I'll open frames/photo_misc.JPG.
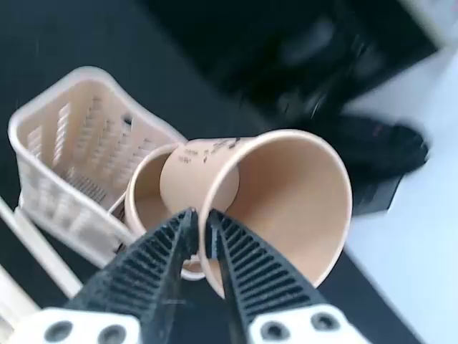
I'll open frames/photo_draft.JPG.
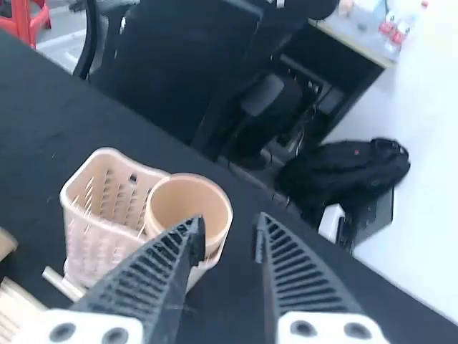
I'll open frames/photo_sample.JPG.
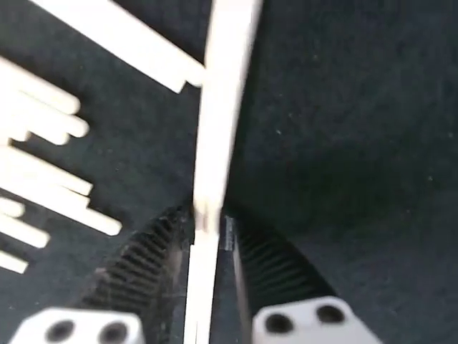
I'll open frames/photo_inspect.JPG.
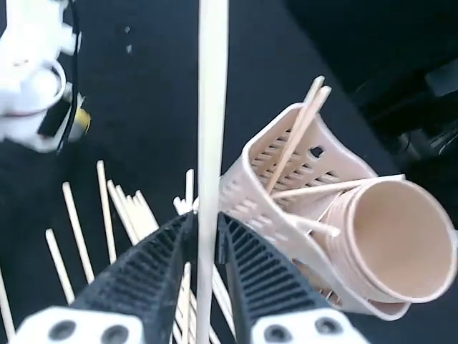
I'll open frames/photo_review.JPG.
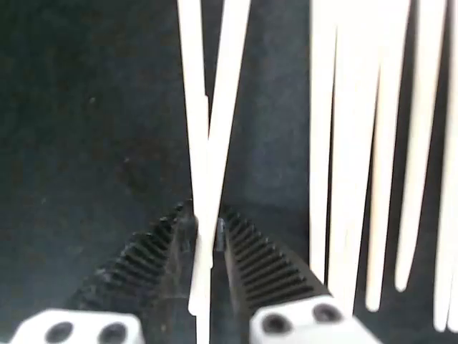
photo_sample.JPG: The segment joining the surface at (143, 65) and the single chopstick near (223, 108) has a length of 27 mm.
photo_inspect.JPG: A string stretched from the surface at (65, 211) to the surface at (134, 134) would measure 102 mm.
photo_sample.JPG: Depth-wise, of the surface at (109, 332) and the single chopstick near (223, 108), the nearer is the surface at (109, 332).
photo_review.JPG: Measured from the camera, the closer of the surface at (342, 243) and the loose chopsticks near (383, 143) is the loose chopsticks near (383, 143).
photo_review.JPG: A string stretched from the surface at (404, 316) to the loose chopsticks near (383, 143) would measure 94 mm.
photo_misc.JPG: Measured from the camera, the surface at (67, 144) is 320 mm away.
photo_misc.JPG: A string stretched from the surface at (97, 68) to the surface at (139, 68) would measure 52 mm.
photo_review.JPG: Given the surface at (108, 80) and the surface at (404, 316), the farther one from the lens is the surface at (404, 316).
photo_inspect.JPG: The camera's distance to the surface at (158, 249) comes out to 106 mm.
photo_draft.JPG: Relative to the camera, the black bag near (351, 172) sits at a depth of 1180 mm.
